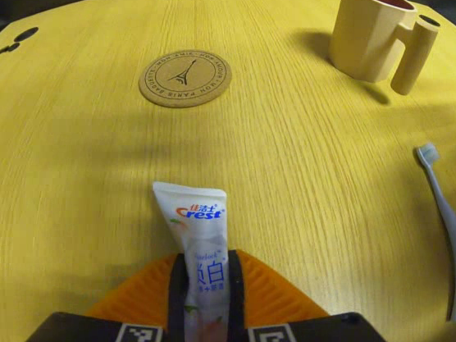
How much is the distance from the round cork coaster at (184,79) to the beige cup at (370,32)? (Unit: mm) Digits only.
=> 185
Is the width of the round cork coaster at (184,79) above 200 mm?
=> nope
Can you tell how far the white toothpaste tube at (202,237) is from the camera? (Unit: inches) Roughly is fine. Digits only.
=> 5
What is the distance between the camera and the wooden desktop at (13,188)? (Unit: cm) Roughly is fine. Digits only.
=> 18
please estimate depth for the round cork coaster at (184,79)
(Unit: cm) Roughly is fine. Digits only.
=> 25
